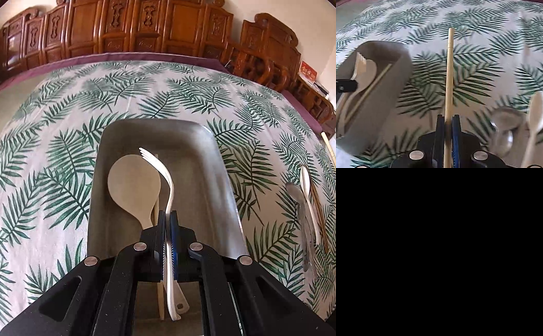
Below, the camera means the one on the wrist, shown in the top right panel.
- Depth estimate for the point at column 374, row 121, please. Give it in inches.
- 9.5 in.
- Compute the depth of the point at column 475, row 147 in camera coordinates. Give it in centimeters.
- 9.0 cm.
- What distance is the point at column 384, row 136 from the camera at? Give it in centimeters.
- 24.6 cm.
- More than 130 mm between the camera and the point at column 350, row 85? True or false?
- True.
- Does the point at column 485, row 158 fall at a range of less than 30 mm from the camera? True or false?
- False.
